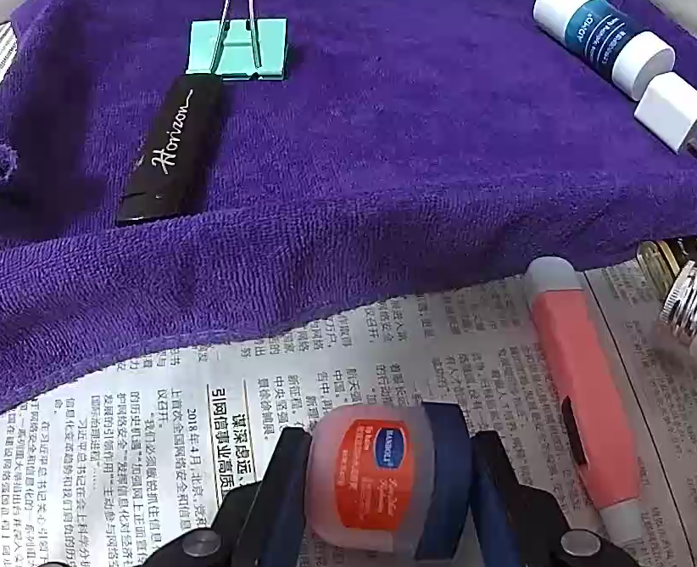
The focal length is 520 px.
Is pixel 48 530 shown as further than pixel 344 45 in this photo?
No

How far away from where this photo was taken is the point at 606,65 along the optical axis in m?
0.22

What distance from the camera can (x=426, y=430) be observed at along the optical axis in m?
0.11

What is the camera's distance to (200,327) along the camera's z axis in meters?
0.13

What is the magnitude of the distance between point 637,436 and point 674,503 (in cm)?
2.4

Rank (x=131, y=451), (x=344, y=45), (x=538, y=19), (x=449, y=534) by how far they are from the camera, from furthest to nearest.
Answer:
(x=538, y=19), (x=344, y=45), (x=131, y=451), (x=449, y=534)

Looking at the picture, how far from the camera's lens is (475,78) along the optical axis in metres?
0.22

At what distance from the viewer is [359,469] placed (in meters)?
0.10

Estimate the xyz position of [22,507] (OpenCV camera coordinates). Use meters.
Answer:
(-0.088, 0.057, 0.109)

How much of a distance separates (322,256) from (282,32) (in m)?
0.12

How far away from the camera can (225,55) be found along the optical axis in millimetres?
200

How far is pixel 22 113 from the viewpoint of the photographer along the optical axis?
0.503ft

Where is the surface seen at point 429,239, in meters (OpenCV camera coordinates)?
(0.021, -0.011, 0.132)

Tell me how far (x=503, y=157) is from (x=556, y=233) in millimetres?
55

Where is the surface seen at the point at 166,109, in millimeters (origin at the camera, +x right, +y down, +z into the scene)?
(-68, -64, 177)

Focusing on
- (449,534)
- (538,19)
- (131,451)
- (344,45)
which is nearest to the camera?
(449,534)

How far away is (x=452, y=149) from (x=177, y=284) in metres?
0.11

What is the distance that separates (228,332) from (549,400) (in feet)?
0.30

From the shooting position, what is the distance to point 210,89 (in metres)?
0.19

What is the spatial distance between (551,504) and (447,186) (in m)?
0.08

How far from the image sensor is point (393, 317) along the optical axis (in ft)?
0.49

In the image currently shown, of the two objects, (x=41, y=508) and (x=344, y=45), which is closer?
(x=41, y=508)

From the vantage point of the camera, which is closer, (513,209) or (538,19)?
(513,209)
